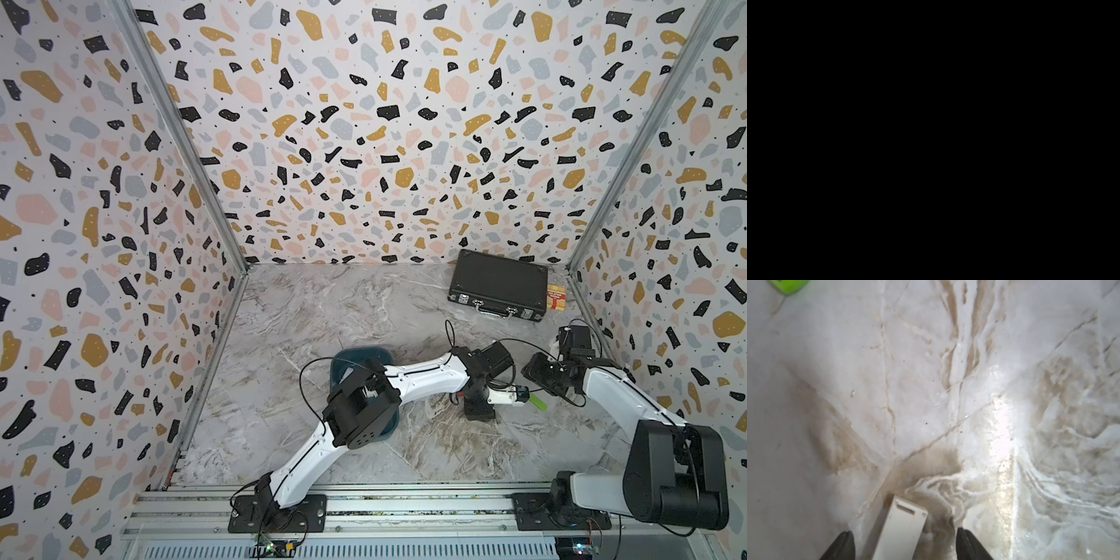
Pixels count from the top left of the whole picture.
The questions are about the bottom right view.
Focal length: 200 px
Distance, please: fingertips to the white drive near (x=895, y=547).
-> 12 mm.
